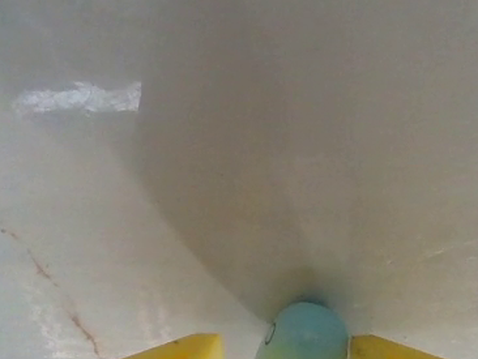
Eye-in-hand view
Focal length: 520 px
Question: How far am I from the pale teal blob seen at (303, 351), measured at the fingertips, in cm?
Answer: 0.8

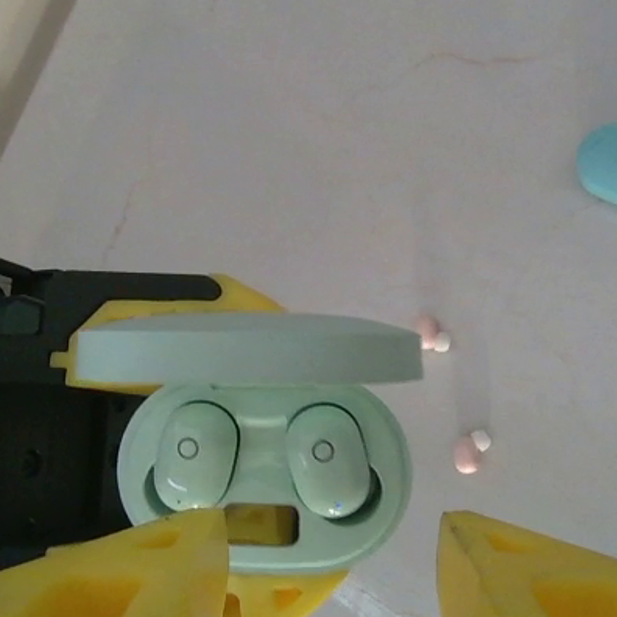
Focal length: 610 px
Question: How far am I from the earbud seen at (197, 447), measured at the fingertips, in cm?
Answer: 3.6

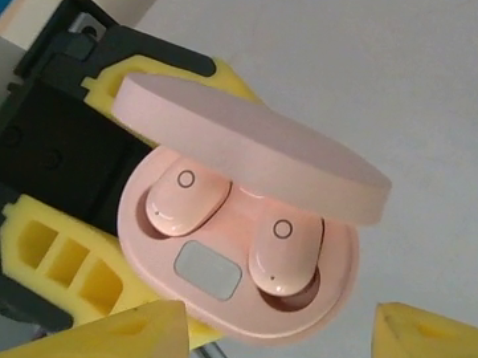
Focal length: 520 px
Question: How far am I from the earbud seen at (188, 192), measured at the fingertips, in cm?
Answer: 3.6

